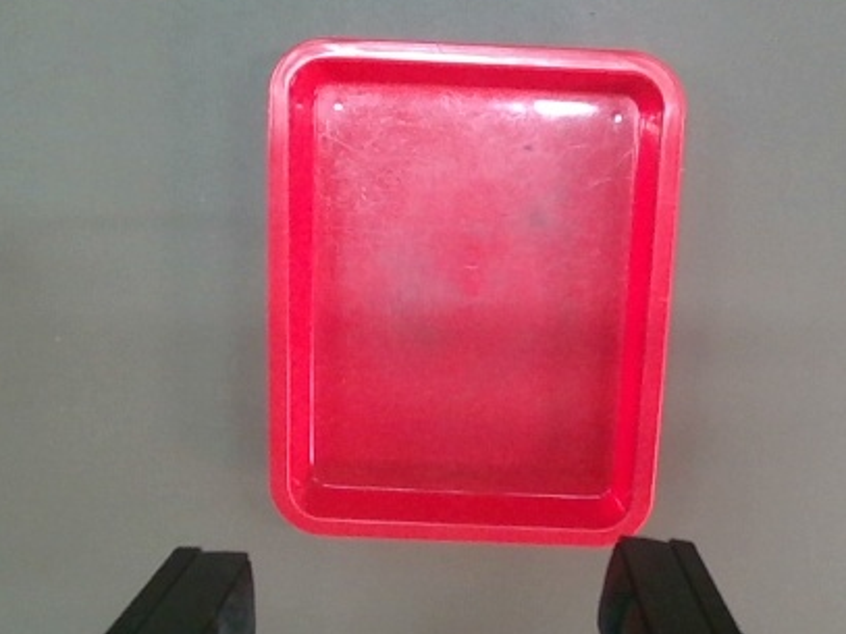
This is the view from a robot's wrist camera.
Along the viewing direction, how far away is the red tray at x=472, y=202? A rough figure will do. 55cm.
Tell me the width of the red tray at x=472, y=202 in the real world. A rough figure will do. 26cm.
